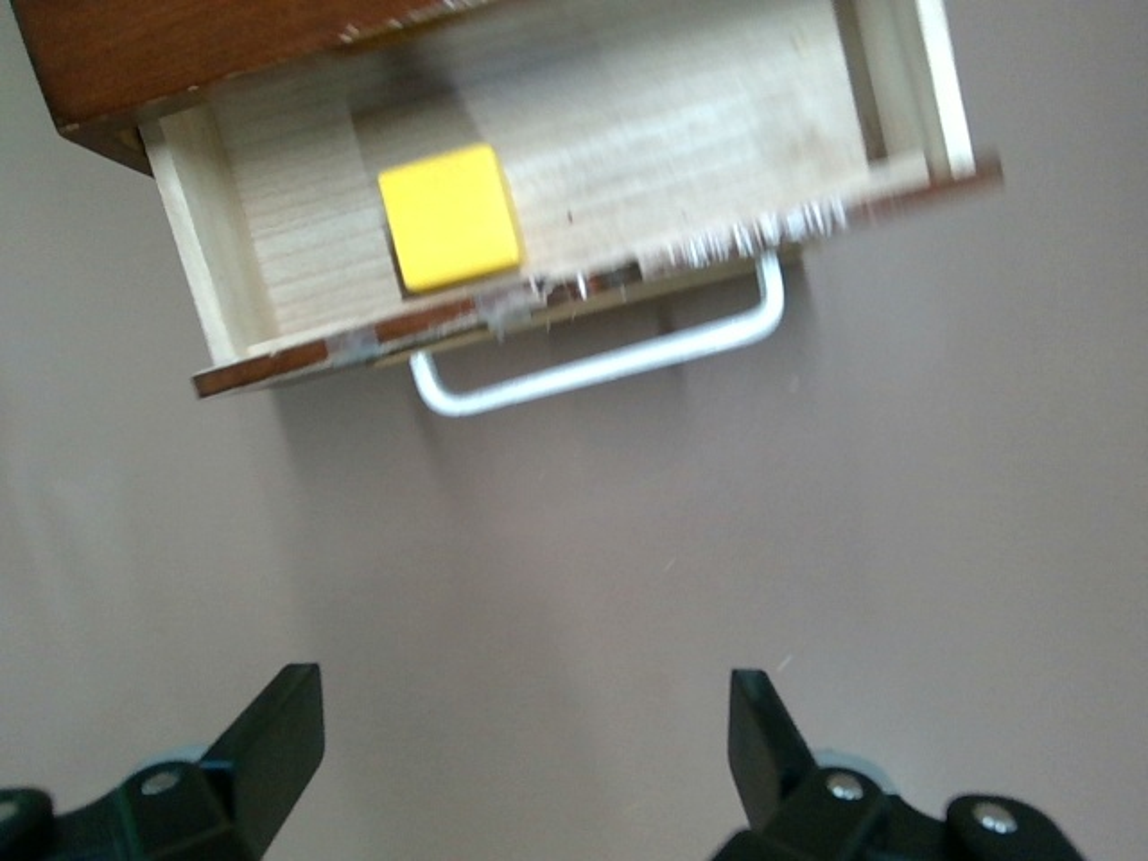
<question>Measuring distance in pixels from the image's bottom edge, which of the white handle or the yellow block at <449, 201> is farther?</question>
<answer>the yellow block</answer>
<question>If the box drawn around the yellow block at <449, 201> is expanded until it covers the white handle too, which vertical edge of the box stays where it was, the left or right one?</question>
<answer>left</answer>
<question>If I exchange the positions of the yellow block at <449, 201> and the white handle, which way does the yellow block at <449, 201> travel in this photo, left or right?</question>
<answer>right</answer>
